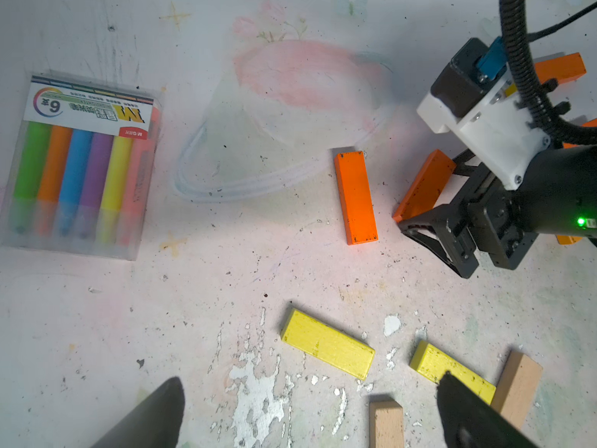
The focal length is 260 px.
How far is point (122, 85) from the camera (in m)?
0.247
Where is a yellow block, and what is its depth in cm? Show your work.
Position in the image: (307, 333)
Edge pixels: (286, 323), (370, 365)
Apparent span = √((370 − 286)² + (365 − 323)²) = 94 px
True span ≈ 9.0 cm
Depth = focal length × true span / apparent span = 260 × 9.0 / 94 = 24.9 cm
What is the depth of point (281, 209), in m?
0.262
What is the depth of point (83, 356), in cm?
22.0
